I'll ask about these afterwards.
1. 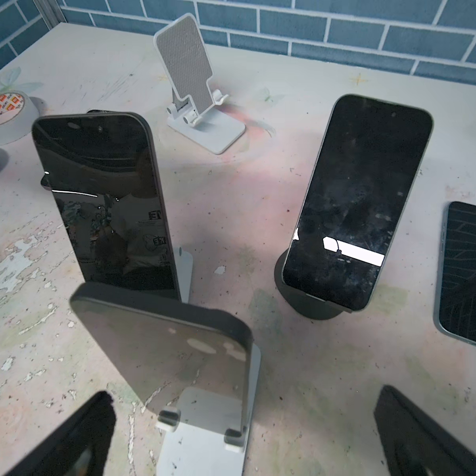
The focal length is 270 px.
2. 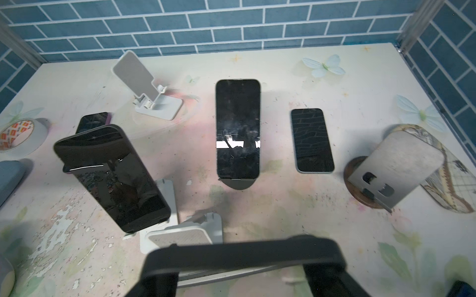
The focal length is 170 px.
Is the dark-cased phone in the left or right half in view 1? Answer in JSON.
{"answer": "right"}
